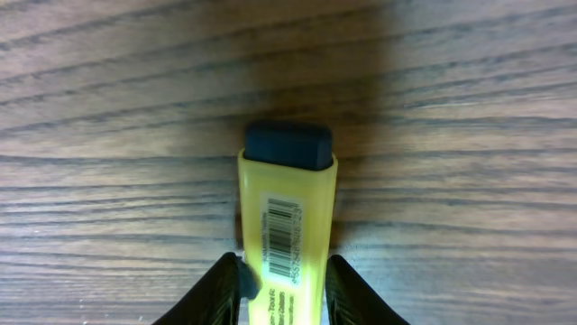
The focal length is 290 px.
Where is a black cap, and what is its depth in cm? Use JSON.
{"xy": [287, 143], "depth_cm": 7.3}
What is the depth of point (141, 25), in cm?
7.4
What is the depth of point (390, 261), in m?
0.100
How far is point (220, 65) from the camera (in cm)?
7.7
